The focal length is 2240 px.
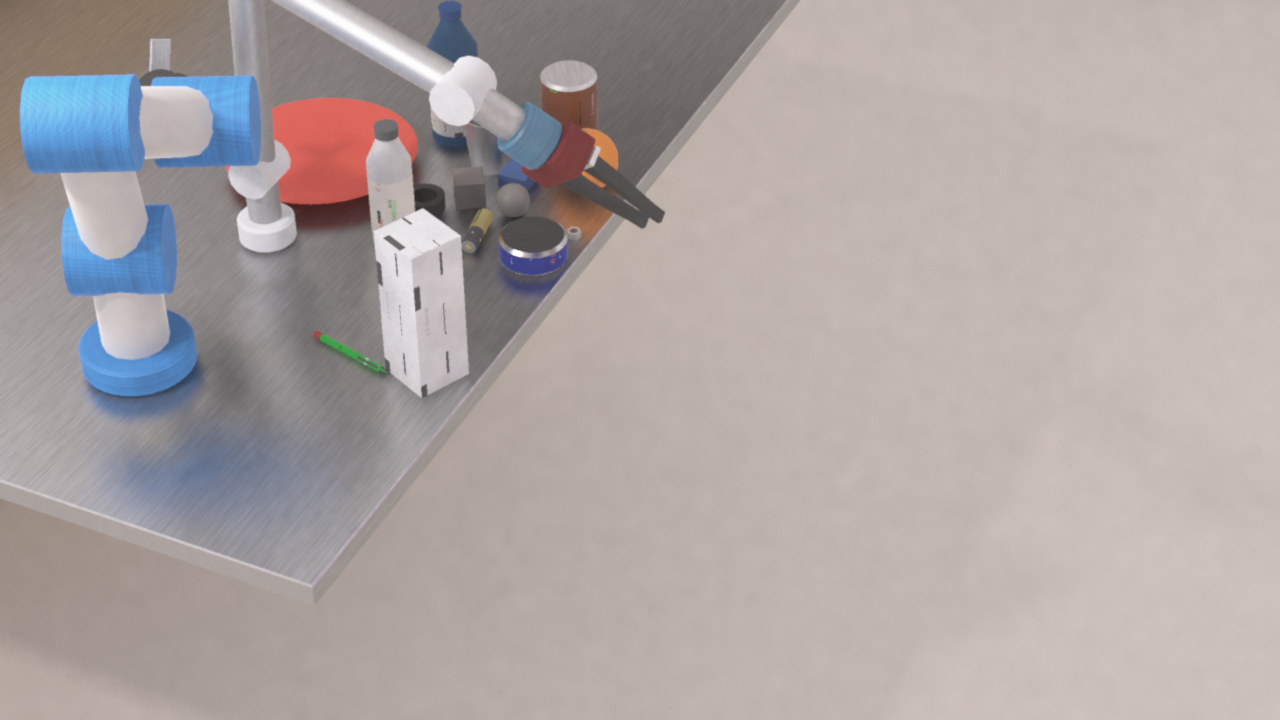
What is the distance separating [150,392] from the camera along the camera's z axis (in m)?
2.557

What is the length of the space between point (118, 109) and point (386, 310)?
0.402 meters

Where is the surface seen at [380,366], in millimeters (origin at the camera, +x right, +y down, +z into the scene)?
(-300, 8, 2590)

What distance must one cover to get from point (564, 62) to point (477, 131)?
0.157 meters

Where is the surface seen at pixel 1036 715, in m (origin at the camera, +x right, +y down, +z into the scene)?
(0.572, 0.513, 3.234)

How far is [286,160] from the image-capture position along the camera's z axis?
107.99 inches

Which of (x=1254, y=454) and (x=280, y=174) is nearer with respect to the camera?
(x=280, y=174)

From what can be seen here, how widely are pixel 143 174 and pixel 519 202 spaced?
0.506 m

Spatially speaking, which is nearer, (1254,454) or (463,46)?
(463,46)

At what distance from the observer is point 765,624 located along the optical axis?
11.075ft

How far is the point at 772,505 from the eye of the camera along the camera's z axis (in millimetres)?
3583

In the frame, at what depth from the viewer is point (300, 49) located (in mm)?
3160

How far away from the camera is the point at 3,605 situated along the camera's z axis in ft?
11.168

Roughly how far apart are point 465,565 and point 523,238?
0.877m

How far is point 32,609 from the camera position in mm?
3398

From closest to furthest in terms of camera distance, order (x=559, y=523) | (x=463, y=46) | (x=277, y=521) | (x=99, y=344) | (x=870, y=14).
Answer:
(x=277, y=521) < (x=99, y=344) < (x=463, y=46) < (x=559, y=523) < (x=870, y=14)

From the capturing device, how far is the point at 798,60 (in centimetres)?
465.3

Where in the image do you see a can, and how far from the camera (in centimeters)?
[570,93], 287.7 centimeters
